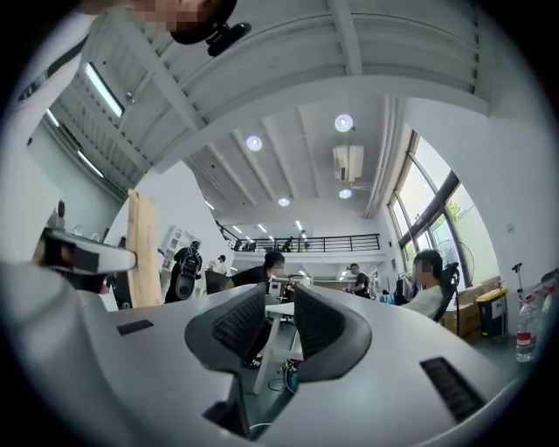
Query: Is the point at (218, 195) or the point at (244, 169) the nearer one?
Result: The point at (244, 169)
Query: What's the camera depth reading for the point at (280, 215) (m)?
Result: 7.13m
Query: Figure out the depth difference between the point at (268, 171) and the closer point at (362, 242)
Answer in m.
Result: 0.84m
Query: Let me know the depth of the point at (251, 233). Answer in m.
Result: 8.17m
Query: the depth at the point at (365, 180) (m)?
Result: 5.03m
